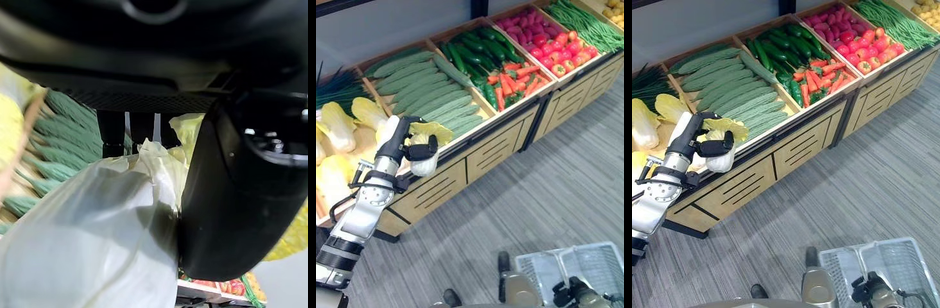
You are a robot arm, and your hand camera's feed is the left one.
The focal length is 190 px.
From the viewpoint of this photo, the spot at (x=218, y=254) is 6.8 centimetres away.
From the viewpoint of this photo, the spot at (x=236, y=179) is 4.9 centimetres away.
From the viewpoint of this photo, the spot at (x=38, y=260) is 7.0 centimetres away.
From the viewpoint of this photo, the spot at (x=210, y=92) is 6.0 centimetres away.
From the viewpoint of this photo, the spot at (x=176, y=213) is 8.3 centimetres away.
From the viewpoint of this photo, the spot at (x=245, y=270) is 7.1 centimetres away.
